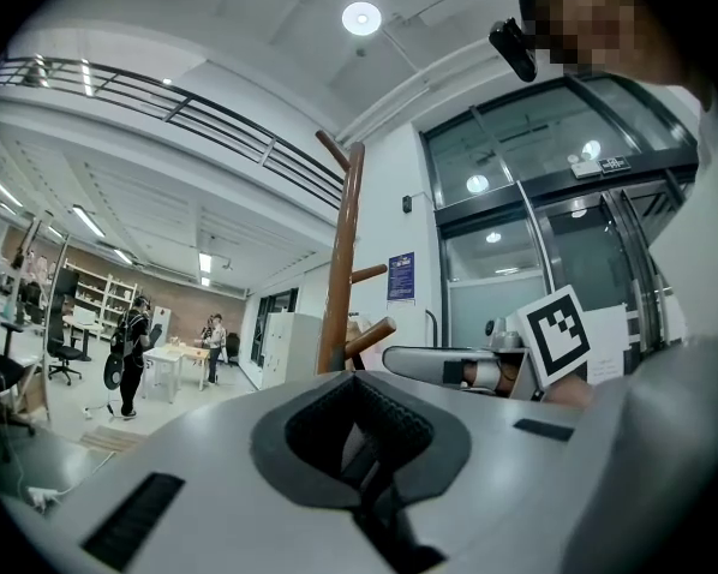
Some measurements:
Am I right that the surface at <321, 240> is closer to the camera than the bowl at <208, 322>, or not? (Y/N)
bowl not visible

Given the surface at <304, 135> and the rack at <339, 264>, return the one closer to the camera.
rack at <339, 264>

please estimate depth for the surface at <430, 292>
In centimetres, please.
151

